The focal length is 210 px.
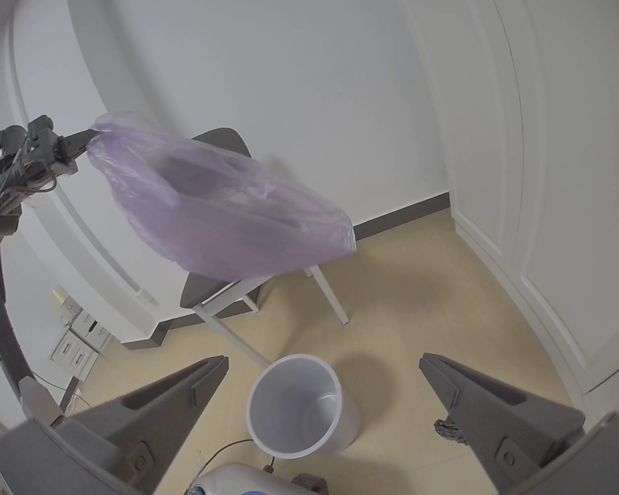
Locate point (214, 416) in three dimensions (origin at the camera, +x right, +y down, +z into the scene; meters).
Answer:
(-0.386, 0.657, 0.643)

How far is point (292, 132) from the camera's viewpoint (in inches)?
33.22

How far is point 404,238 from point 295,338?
0.681 m

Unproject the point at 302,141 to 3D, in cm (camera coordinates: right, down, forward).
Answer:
(-3.6, -46.3, 86.2)

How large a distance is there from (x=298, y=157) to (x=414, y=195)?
590 millimetres

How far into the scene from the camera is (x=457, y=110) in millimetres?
452

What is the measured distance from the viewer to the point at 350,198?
0.997 meters

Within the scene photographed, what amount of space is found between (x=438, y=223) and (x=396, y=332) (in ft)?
2.006

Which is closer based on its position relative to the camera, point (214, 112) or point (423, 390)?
point (423, 390)

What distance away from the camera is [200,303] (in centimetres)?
52.2

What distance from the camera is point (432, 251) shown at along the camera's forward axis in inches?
31.90

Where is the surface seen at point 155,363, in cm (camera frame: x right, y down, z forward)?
(-99.8, 72.4, 105.4)

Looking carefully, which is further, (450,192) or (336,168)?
(336,168)

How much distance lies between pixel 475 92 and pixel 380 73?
486 mm

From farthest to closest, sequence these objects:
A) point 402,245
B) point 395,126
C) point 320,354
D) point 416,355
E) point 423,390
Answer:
1. point 402,245
2. point 395,126
3. point 320,354
4. point 416,355
5. point 423,390

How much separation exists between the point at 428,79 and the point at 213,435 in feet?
4.763

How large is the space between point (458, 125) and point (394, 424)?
2.818 ft

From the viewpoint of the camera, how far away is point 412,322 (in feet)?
2.035

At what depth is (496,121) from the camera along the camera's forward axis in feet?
1.054

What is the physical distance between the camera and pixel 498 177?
0.396m

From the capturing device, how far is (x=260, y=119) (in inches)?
32.15

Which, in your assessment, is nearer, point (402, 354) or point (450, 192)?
point (402, 354)

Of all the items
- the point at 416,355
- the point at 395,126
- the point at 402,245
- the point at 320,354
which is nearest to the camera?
the point at 416,355
